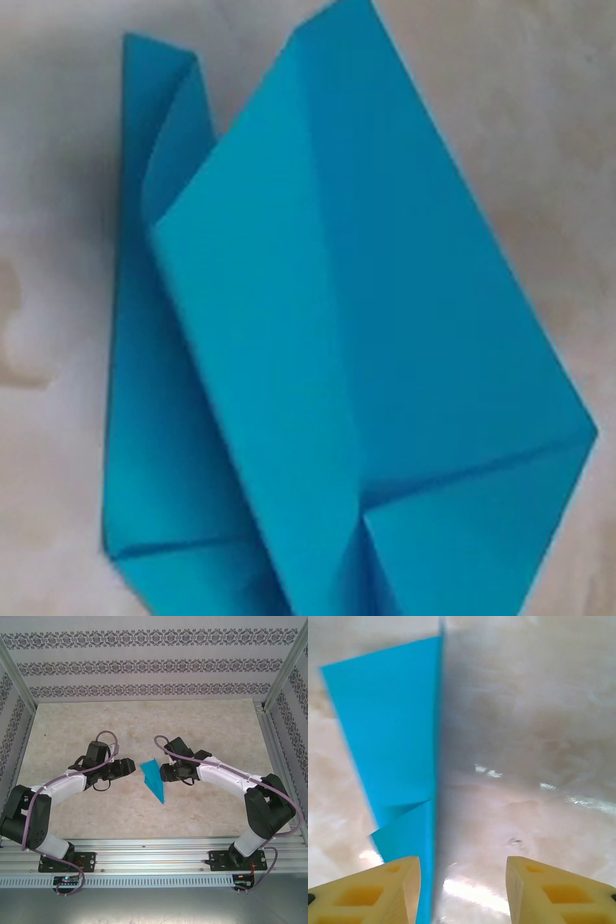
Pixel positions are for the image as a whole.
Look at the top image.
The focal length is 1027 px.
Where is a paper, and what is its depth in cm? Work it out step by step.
Position in the image: (331, 430)
Edge pixels: (106, 553), (539, 326)
Apparent size = √((539 − 106)² + (553 − 326)²) = 489 px
True size ≈ 9.0 cm
Depth = focal length × true size ÷ apparent size = 1027 × 9.0 ÷ 489 = 18.9 cm
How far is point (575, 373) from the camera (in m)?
0.311
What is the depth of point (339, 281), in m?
0.187
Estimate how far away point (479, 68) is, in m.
0.282
